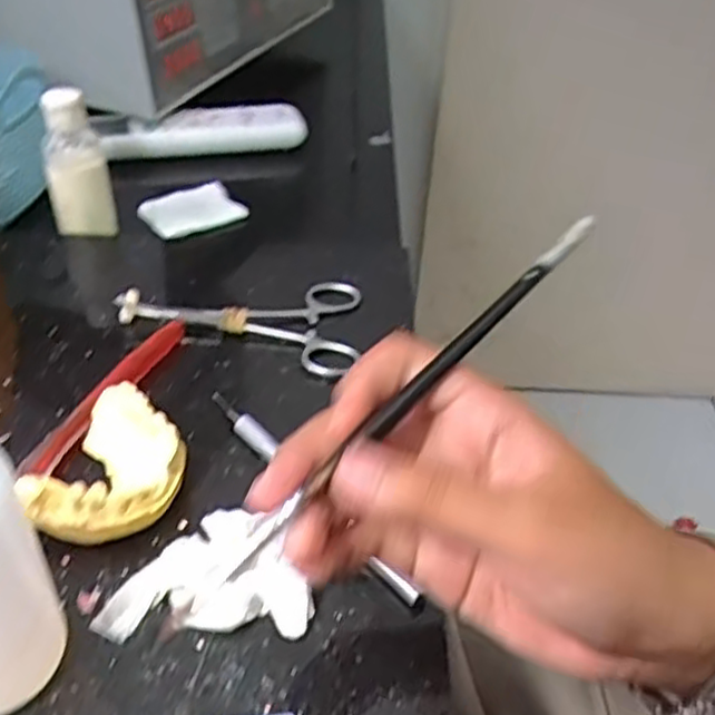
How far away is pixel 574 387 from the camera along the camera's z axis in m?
1.630

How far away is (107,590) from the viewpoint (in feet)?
0.950

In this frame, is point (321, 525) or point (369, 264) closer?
point (321, 525)

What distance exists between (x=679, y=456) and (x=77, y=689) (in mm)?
1537

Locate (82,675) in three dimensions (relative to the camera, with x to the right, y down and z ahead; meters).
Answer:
(-0.091, 0.105, 0.265)

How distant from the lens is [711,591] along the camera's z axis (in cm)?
23.6

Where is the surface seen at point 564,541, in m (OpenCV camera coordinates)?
(0.057, 0.051, 0.220)

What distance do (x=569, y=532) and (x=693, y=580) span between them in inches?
1.82

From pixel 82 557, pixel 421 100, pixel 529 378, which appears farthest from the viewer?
pixel 529 378

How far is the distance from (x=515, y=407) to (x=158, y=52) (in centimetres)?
44.5

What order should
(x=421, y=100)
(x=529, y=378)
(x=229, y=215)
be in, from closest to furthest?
1. (x=229, y=215)
2. (x=421, y=100)
3. (x=529, y=378)

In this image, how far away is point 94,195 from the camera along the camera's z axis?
0.468 metres

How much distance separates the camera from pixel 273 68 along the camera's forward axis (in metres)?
0.835

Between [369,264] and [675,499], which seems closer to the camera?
[369,264]

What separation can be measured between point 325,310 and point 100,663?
214 mm

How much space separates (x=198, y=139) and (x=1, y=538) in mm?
425

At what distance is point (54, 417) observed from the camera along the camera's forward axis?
1.171 feet

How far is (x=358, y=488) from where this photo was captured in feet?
0.739

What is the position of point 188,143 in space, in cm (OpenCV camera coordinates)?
(-12.4, -15.8, 59.4)

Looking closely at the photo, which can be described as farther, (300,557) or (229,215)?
(229,215)

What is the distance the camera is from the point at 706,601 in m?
0.233

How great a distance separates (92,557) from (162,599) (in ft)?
0.117

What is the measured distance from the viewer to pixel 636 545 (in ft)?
0.756
